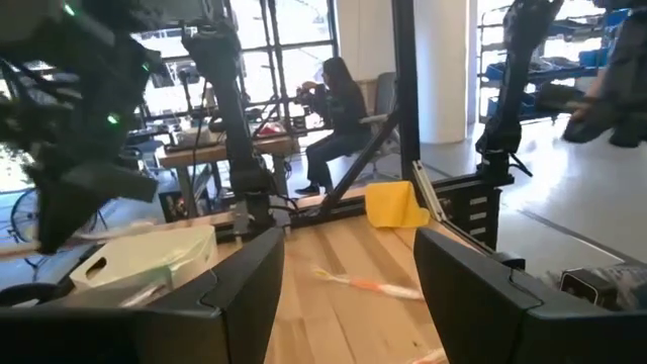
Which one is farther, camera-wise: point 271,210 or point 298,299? point 271,210
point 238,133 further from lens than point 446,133 No
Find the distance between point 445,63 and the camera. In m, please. 3.90
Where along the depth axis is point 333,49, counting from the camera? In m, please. 3.97
